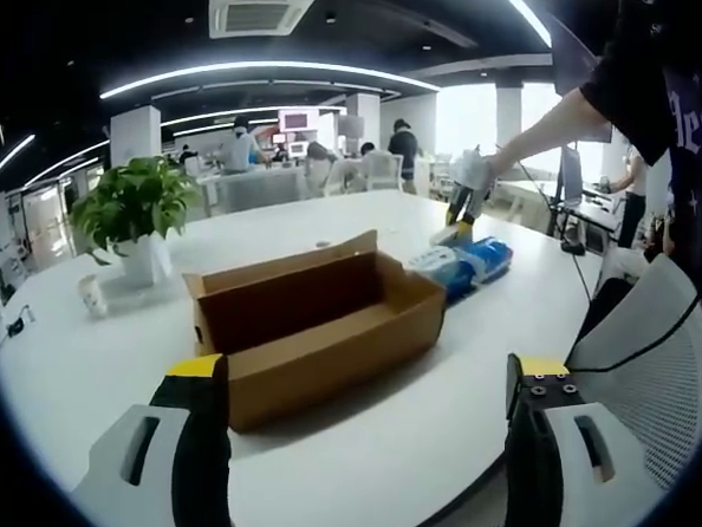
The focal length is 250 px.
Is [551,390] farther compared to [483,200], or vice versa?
[483,200]

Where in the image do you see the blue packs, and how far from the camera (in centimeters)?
(461,260), 43.1 centimeters

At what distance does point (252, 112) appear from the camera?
17.502 feet

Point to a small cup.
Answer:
[89,298]

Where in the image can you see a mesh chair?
(655, 353)

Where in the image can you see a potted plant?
[129,219]

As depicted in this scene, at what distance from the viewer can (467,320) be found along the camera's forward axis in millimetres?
366

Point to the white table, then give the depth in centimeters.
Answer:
[366, 449], 19.7 centimeters

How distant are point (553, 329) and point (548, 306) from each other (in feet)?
0.236

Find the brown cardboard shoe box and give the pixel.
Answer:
(313, 327)

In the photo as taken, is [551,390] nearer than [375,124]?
Yes

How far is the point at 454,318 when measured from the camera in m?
0.376

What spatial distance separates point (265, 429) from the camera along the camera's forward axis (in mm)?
215

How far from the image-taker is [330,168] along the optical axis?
8.432 feet

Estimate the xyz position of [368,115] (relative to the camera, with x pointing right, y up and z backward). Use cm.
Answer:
(42.0, 396.4, -586.8)

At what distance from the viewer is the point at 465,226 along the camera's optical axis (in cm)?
49.9

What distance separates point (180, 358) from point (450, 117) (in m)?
6.142

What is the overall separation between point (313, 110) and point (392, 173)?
1.533 meters

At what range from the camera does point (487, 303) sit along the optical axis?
1.324ft

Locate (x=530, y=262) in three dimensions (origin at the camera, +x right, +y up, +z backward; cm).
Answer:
(46.3, -0.4, -53.0)

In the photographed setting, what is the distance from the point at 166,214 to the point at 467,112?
5.845 m

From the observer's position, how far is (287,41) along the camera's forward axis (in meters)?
2.820

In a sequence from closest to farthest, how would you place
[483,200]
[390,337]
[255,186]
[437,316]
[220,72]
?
[390,337], [437,316], [483,200], [255,186], [220,72]
